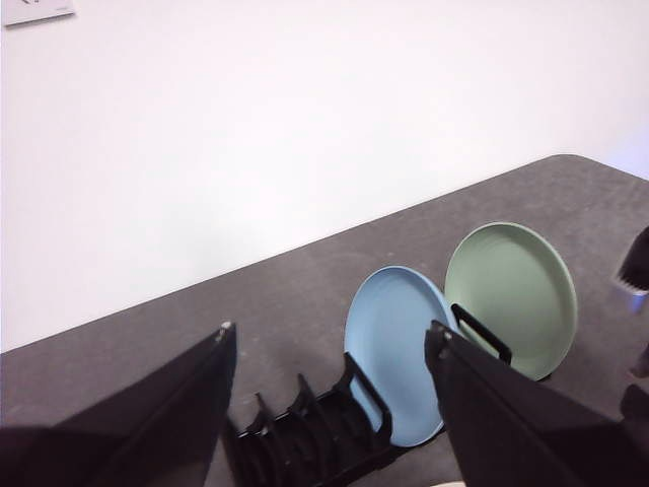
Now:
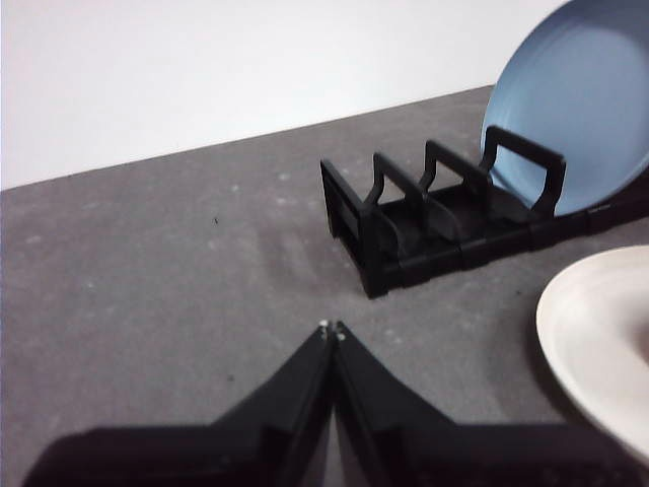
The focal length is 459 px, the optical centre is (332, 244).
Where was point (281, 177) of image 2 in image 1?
hidden
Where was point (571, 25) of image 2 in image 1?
[397, 281]
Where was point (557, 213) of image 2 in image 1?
[392, 443]
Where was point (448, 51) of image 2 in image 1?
[332, 202]
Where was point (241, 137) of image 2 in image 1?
[153, 298]
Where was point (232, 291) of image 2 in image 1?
out of view
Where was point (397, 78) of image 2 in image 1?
[290, 229]
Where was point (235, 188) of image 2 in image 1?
hidden
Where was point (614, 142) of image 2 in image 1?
[425, 390]
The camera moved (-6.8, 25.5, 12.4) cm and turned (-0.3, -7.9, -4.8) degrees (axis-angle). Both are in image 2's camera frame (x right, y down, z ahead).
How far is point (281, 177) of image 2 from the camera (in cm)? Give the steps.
Same point in image 1: hidden, so can't triangulate
Depth ≈ 60.9 cm
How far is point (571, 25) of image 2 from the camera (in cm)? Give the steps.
Same point in image 1: (397, 281)
Lens distortion: small
With the camera's turn undone = (397, 281) rotated by (0.3, 7.9, 4.8) degrees = (460, 288)
Disparity in y = 288 - 25 = 263 px
Pixels from centre = 288 - 244 = 44 px
Depth = (focal length * move down - pixels from centre * move ahead) / disparity = (459 * 25.5 - 44 * 12.4) / 263 = (11704.5 - 545.6) / 263 = 11158.9 / 263 = 42.4 cm
